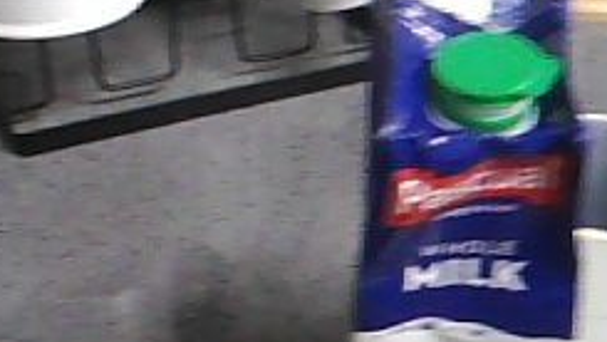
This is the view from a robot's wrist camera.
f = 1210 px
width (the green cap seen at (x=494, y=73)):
0.034 metres
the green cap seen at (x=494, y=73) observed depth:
0.342 metres
